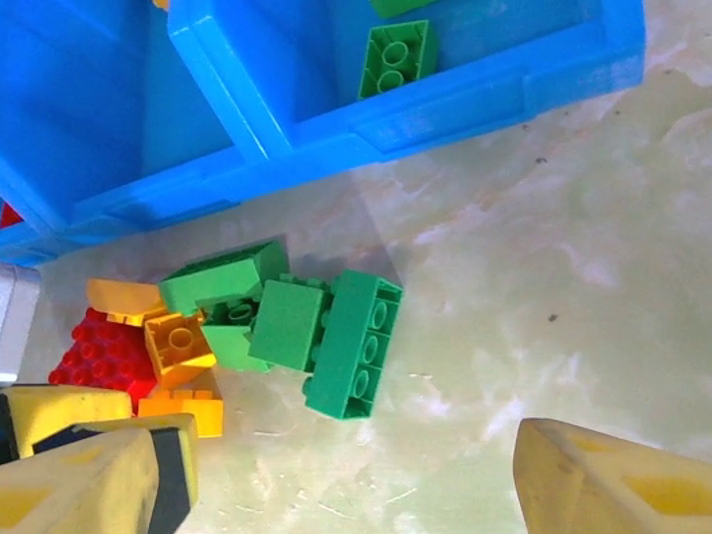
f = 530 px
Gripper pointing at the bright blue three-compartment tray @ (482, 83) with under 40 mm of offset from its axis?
No
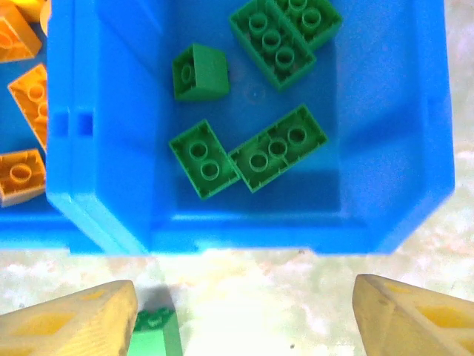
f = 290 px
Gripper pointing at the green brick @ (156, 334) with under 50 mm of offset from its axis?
No
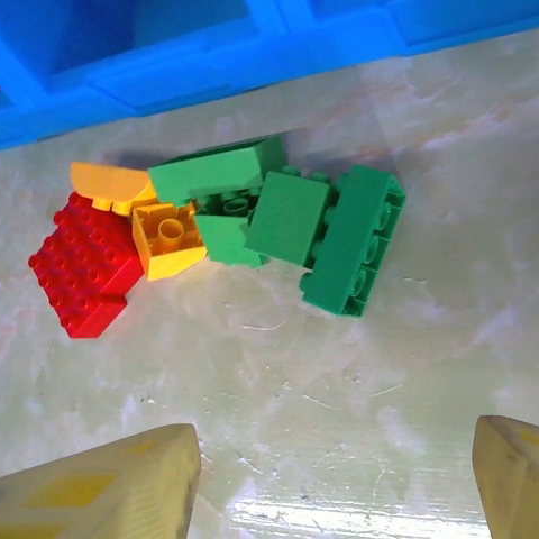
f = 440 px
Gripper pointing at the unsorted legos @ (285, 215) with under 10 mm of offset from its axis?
No
